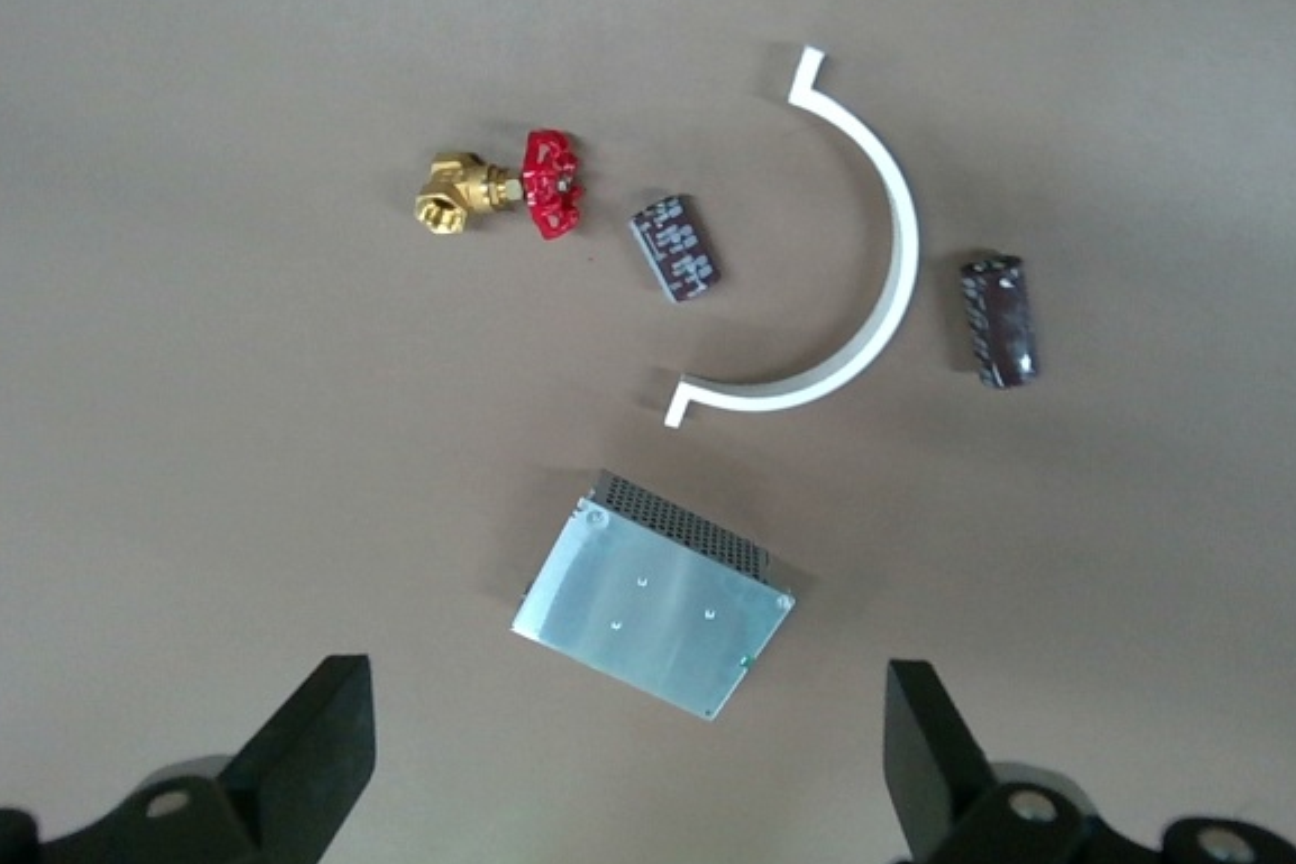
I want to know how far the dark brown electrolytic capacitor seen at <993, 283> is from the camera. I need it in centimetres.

42.0 centimetres

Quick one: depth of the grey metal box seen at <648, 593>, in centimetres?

47.7 centimetres

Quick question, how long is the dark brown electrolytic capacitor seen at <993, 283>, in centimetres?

6.5 centimetres

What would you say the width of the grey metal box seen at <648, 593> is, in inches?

5.1 inches

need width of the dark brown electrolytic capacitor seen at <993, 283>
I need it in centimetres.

2.9 centimetres

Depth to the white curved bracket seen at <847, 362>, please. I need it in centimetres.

44.1 centimetres

